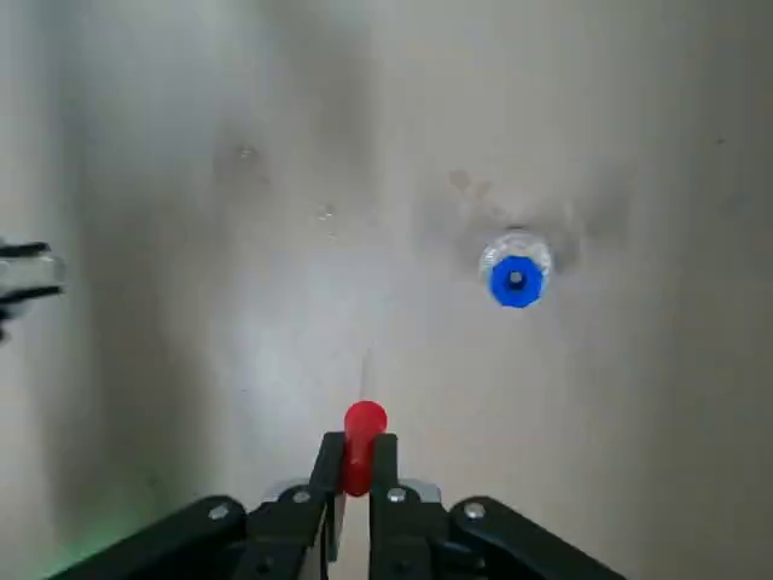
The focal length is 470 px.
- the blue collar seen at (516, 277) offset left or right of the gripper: right 0.097 m
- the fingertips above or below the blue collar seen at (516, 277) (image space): below
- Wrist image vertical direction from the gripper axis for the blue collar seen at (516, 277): up
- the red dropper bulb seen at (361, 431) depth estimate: 0.151 m
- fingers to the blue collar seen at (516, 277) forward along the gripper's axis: 0.176 m
